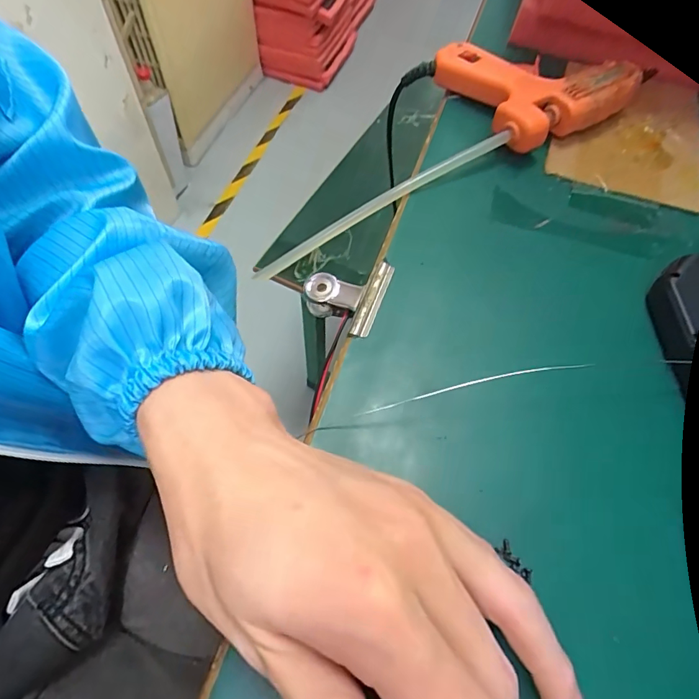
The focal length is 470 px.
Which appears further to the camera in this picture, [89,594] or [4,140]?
[89,594]

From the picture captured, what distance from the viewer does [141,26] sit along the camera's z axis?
1.080 metres

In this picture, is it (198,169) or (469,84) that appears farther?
(198,169)

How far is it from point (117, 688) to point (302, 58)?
178.8 cm

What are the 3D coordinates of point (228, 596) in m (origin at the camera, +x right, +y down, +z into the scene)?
(-0.036, 0.074, 0.139)

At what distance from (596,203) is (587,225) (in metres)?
0.024

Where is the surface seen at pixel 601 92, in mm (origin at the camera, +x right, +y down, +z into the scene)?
(170, -173, 314)

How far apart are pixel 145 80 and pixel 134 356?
1.176m

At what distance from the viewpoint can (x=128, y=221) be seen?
243 millimetres

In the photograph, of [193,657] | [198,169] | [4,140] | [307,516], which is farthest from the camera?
[198,169]

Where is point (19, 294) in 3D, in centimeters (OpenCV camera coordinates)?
(-16.8, -2.8, 23.8)

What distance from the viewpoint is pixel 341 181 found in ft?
2.591

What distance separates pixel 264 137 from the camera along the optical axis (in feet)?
4.854

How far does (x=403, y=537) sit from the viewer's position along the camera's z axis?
0.144 meters

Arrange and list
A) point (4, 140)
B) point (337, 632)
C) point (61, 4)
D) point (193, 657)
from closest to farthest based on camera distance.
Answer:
point (337, 632), point (4, 140), point (193, 657), point (61, 4)

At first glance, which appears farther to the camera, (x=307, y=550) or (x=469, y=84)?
(x=469, y=84)

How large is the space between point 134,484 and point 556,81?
40.0 centimetres

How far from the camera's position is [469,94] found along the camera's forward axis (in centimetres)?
34.6

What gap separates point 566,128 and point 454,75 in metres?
0.089

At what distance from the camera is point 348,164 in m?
0.801

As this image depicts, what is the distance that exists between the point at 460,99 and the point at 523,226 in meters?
0.126

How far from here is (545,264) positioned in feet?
1.026

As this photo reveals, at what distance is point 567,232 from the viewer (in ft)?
0.957
